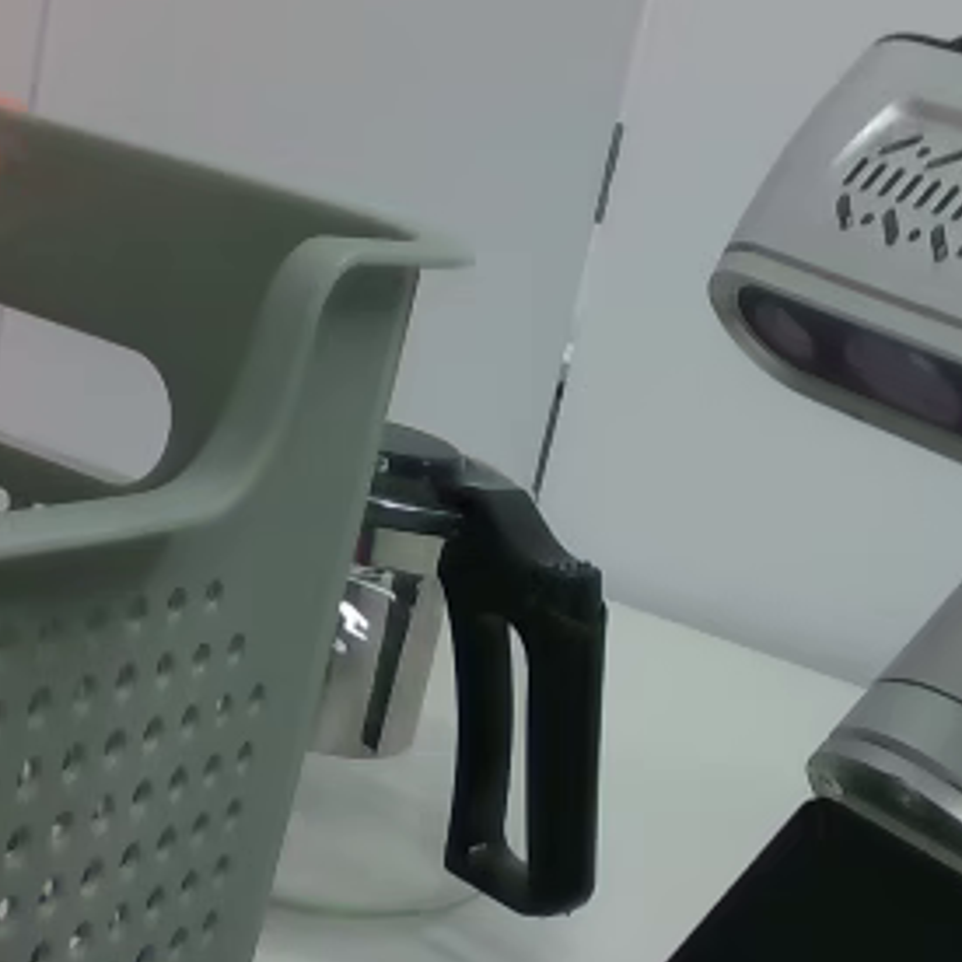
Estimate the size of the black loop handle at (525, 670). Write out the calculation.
True size ≈ 11.0 cm
Edge pixels: (523, 490), (528, 914)
Size in pixels = √((528 − 523)² + (914 − 490)²) = 424 px
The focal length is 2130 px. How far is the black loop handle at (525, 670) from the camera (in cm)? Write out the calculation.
Depth = focal length × true size / size in pixels = 2130 × 11.0 / 424 = 55.3 cm
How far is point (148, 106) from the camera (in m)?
0.660
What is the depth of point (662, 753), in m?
0.768
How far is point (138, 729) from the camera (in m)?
0.313
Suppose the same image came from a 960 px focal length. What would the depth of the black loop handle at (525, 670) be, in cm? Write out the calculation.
Depth = focal length × true size / size in pixels = 960 × 11.0 / 424 = 24.9 cm
